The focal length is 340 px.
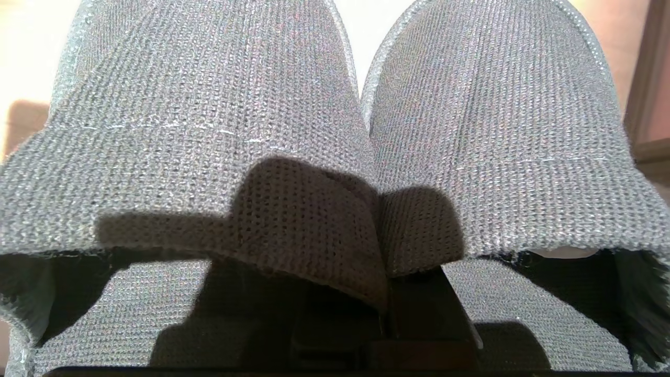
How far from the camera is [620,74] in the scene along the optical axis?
0.605 m

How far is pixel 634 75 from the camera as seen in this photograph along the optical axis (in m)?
0.606

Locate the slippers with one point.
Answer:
(335,131)

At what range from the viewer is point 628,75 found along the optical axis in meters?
0.603
